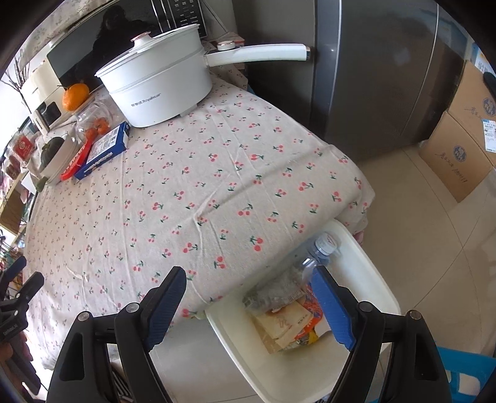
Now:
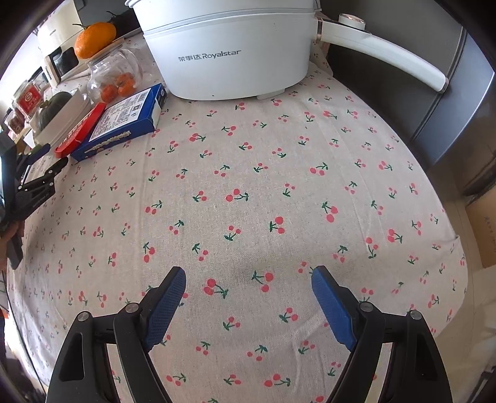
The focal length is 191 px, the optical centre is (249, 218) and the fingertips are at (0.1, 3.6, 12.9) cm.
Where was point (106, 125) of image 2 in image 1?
[96, 152]
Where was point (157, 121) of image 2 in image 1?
[127, 143]
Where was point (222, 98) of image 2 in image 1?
[160, 121]
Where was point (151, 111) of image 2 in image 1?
[122, 138]
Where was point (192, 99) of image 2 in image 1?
[144, 126]
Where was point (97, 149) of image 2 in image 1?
[92, 168]
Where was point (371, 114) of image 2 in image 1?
[253, 99]
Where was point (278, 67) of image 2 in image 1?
[185, 93]
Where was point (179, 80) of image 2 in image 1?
[135, 117]
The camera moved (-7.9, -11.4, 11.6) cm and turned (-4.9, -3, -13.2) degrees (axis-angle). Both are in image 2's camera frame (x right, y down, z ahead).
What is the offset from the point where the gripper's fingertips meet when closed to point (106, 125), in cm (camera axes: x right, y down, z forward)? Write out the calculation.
In image 1: (96, 152)
Lens distortion: too large to triangulate
Depth ≈ 18.5 cm
Right of the camera ≈ -19.6 cm
Down from the camera ≈ -12.7 cm
From the fingertips = (right, down, depth) − fingertips = (-19.6, -12.7, 18.5) − (0.1, 3.6, 12.9) = (-19.7, -16.3, 5.6) cm
If I closed now, would that point be between the fingertips? no
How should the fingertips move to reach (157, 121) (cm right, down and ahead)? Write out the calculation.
In image 1: (127, 143)
Lens distortion: too large to triangulate
Depth ≈ 20.2 cm
Right of the camera ≈ -11.8 cm
Down from the camera ≈ -12.4 cm
From the fingertips = (right, down, depth) − fingertips = (-11.8, -12.4, 20.2) − (0.1, 3.6, 12.9) = (-11.9, -16.0, 7.3) cm
If I closed now, would that point be between the fingertips? no
